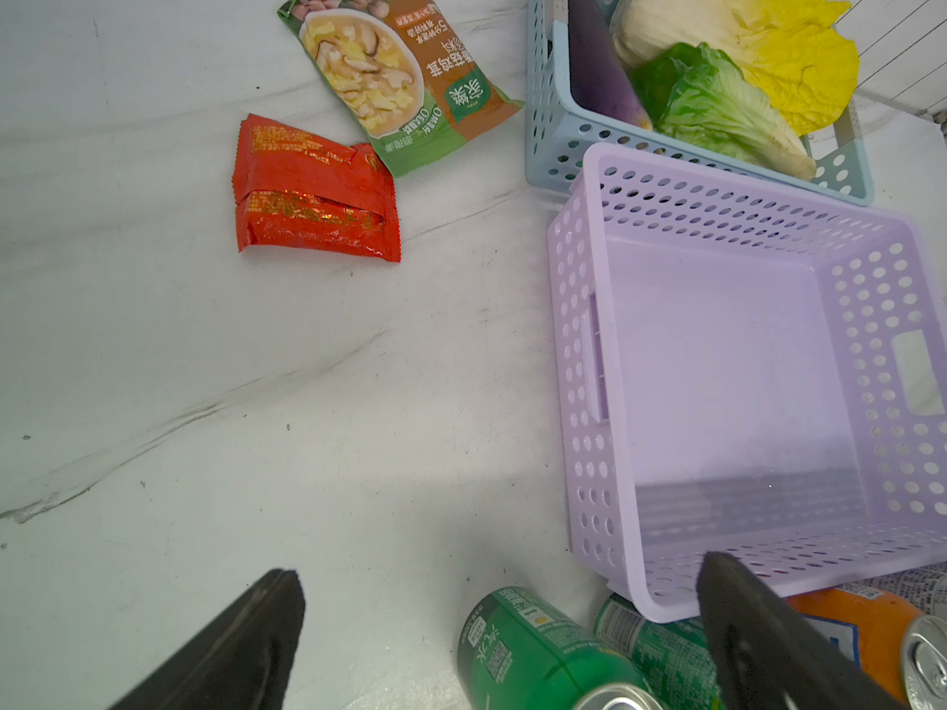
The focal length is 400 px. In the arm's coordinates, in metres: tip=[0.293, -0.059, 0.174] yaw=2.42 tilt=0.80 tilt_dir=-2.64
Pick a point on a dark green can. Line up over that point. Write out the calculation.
Dark green can: at (534, 661)
Spot straight below the gripper: (383, 515)
Error right in the image ≈ 0.056 m
Error up in the image ≈ -0.050 m
Image right, in the arm's axes = (cos(yaw), sin(yaw)) = (cos(2.42), sin(2.42)) = (-0.751, 0.661)
Image up, in the arm's axes = (-sin(yaw), cos(yaw)) = (-0.661, -0.751)
Move = error right · image right + error up · image up = 0.056 · (-0.751, 0.661) + (-0.050) · (-0.661, -0.751) = (-0.009, 0.075) m
New position = tip + move = (0.293, -0.059) + (-0.009, 0.075) = (0.284, 0.016) m
Distance to move = √((-0.009)² + 0.075²) = 0.076 m
Already lined up (within 0.02 m)? 0.076 ≥ 0.02, so no
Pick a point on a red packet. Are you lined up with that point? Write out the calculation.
Red packet: at (313, 190)
Spot straight below the gripper: (383, 515)
Error right in the image ≈ -0.058 m
Error up in the image ≈ 0.179 m
Image right, in the arm's axes = (cos(yaw), sin(yaw)) = (cos(2.42), sin(2.42)) = (-0.751, 0.661)
Image up, in the arm's axes = (-sin(yaw), cos(yaw)) = (-0.661, -0.751)
Move = error right · image right + error up · image up = -0.058 · (-0.751, 0.661) + 0.179 · (-0.661, -0.751) = (-0.075, -0.173) m
New position = tip + move = (0.293, -0.059) + (-0.075, -0.173) = (0.218, -0.232) m
Distance to move = √((-0.075)² + (-0.173)²) = 0.189 m
Lined up (within 0.02 m)? 0.189 ≥ 0.02, so no
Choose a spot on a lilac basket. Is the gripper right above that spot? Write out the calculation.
Lilac basket: at (771, 427)
Spot straight below the gripper: (383, 515)
Error right in the image ≈ 0.333 m
Error up in the image ≈ 0.060 m
Image right, in the arm's axes = (cos(yaw), sin(yaw)) = (cos(2.42), sin(2.42)) = (-0.751, 0.661)
Image up, in the arm's axes = (-sin(yaw), cos(yaw)) = (-0.661, -0.751)
Move = error right · image right + error up · image up = 0.333 · (-0.751, 0.661) + 0.060 · (-0.661, -0.751) = (-0.290, 0.175) m
New position = tip + move = (0.293, -0.059) + (-0.290, 0.175) = (0.003, 0.116) m
Distance to move = √((-0.290)² + 0.175²) = 0.339 m
Lined up (within 0.02 m)? 0.339 ≥ 0.02, so no
